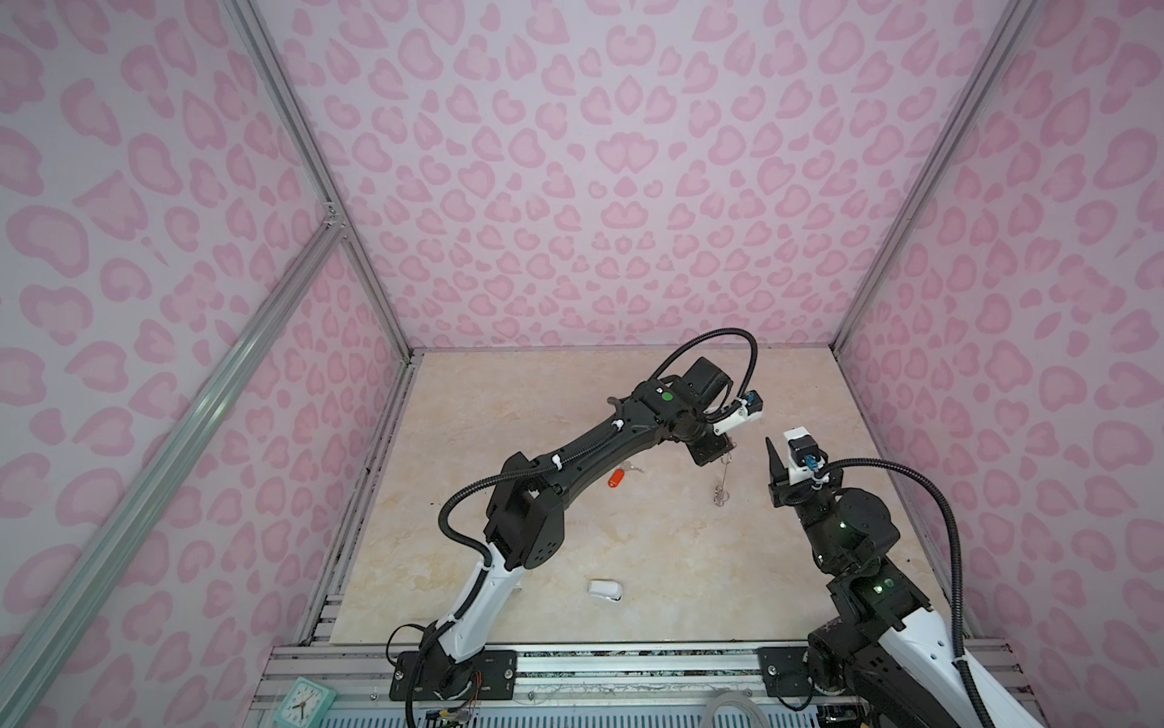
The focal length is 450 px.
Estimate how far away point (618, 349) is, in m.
1.217
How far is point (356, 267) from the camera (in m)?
1.023
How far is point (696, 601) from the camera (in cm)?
82.6
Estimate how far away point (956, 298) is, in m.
0.880
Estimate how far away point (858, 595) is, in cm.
55.7
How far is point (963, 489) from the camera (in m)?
0.870
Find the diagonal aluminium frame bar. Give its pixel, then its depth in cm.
(316, 251), 85.5 cm
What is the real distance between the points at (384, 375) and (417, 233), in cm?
39.1
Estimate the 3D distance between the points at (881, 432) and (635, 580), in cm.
71.1
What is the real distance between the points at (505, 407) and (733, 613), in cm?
66.0
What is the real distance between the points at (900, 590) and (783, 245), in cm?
74.6
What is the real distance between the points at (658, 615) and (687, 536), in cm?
16.1
